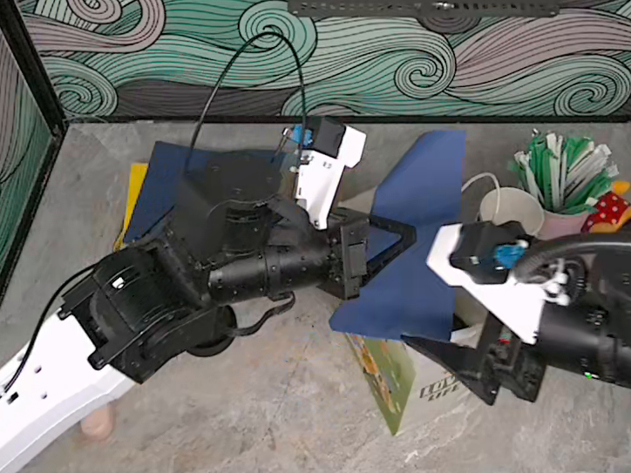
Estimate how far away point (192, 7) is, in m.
1.097
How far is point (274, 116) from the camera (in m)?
1.267
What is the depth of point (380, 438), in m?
0.853
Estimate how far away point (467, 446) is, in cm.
84.6
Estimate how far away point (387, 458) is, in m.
0.835
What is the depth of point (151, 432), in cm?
85.8
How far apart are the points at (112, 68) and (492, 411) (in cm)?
87.4
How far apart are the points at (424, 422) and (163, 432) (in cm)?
35.3
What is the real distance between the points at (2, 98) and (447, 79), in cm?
80.3
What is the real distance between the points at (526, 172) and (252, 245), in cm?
56.4
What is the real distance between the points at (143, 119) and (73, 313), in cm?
88.2
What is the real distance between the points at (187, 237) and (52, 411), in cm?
14.2
